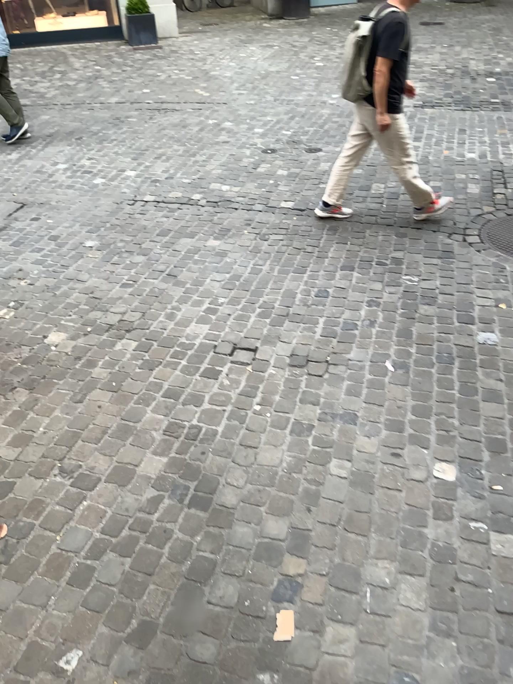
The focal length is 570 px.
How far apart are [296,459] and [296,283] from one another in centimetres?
146

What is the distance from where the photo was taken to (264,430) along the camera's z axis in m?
2.48

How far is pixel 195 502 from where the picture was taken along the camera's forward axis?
7.11 ft

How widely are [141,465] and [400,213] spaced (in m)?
3.01

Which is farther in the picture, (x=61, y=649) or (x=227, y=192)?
(x=227, y=192)

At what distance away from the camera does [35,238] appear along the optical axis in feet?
13.9

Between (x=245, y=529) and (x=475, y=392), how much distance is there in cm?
127

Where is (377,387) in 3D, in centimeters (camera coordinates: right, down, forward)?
(58, 25, 269)

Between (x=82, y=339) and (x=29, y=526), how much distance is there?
121 centimetres

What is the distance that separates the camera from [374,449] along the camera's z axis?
2365 millimetres

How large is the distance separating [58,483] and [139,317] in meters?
1.21

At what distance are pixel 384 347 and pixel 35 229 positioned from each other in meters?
2.90

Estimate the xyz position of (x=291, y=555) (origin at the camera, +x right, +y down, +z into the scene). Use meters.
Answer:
(0.12, 0.77, 1.96)

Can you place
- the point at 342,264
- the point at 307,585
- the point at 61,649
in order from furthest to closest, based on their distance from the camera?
the point at 342,264
the point at 307,585
the point at 61,649

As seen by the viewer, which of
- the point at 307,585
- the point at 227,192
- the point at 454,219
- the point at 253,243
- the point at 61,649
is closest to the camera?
the point at 61,649

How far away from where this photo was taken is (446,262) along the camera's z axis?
3721 millimetres

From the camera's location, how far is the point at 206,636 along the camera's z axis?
1732 millimetres

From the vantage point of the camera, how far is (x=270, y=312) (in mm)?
3260

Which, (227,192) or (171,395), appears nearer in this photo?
(171,395)

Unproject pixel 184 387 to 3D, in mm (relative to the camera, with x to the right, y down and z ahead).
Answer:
(-343, 255, 2736)

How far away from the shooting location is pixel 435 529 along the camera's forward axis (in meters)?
2.02

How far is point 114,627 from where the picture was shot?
1762 mm
